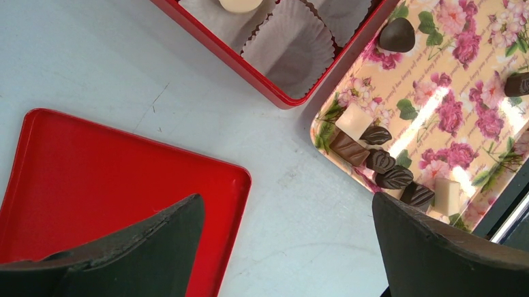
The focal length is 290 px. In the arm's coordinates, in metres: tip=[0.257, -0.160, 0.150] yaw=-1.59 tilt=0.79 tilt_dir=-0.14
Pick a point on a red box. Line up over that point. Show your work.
Red box: at (283, 101)
Going straight down, the gripper lands at: (270, 166)
Error right in the picture ≈ 0.008 m
Error up in the picture ≈ 0.058 m
Picture right, in the arm's axes = (cos(yaw), sin(yaw)) = (cos(-1.59), sin(-1.59)) = (-0.019, -1.000)
Picture up, in the arm's axes = (-sin(yaw), cos(yaw)) = (1.000, -0.019)
Move = error right × picture right + error up × picture up = 0.008 × (-0.019, -1.000) + 0.058 × (1.000, -0.019) = (0.058, -0.009) m
New position = tip + move = (0.257, -0.160) + (0.058, -0.009) = (0.315, -0.169) m
Distance to move = √(0.058² + (-0.009)²) = 0.059 m
Lined up before moving (within 0.02 m)? 0.059 ≥ 0.02, so no
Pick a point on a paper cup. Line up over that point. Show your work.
Paper cup: at (288, 50)
Going straight down, the gripper lands at: (270, 166)
Error right in the picture ≈ 0.017 m
Error up in the picture ≈ 0.111 m
Picture right, in the arm's axes = (cos(yaw), sin(yaw)) = (cos(-1.59), sin(-1.59)) = (-0.019, -1.000)
Picture up, in the arm's axes = (-sin(yaw), cos(yaw)) = (1.000, -0.019)
Move = error right × picture right + error up × picture up = 0.017 × (-0.019, -1.000) + 0.111 × (1.000, -0.019) = (0.111, -0.019) m
New position = tip + move = (0.257, -0.160) + (0.111, -0.019) = (0.368, -0.179) m
Distance to move = √(0.111² + (-0.019)²) = 0.113 m
Lined up before moving (within 0.02 m)? 0.113 ≥ 0.02, so no
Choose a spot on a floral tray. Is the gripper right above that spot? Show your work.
Floral tray: at (468, 131)
Going straight down, the gripper lands at: (270, 166)
Error right in the picture ≈ 0.211 m
Error up in the picture ≈ 0.035 m
Picture right, in the arm's axes = (cos(yaw), sin(yaw)) = (cos(-1.59), sin(-1.59)) = (-0.019, -1.000)
Picture up, in the arm's axes = (-sin(yaw), cos(yaw)) = (1.000, -0.019)
Move = error right × picture right + error up × picture up = 0.211 × (-0.019, -1.000) + 0.035 × (1.000, -0.019) = (0.031, -0.212) m
New position = tip + move = (0.257, -0.160) + (0.031, -0.212) = (0.288, -0.372) m
Distance to move = √(0.031² + (-0.212)²) = 0.214 m
Lined up (within 0.02 m)? 0.214 ≥ 0.02, so no
